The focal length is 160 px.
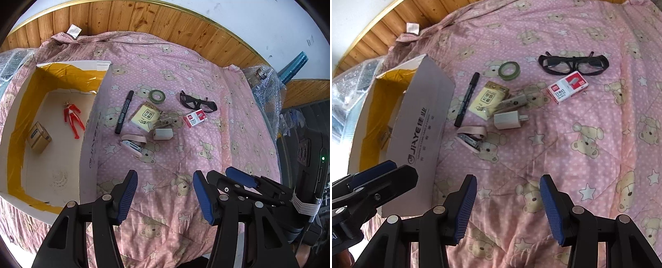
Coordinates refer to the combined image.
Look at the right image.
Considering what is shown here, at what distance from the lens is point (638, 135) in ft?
0.674

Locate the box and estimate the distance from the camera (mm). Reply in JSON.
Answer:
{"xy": [421, 132], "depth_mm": 284}

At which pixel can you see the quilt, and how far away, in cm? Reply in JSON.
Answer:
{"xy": [641, 119], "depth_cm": 20.9}

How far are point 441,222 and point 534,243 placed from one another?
19.6 cm

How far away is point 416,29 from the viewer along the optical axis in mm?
477

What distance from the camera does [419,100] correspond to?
27.8 cm

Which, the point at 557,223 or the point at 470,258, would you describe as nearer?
the point at 557,223

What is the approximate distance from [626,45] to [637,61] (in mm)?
52

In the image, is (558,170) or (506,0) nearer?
(558,170)

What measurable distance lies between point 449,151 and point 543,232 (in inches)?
9.21

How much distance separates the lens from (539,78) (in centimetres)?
31.0

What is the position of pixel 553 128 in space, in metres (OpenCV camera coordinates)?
(0.097, -0.009, 0.267)

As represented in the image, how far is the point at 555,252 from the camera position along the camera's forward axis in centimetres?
19.3

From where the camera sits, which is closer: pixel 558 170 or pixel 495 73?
pixel 558 170

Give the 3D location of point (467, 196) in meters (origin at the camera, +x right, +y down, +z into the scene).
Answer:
(-0.019, 0.040, 0.098)

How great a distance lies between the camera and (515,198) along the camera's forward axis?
0.821 ft

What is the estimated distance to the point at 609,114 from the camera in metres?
0.238

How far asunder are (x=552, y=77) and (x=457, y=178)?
272 mm

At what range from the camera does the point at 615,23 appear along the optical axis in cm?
28.6
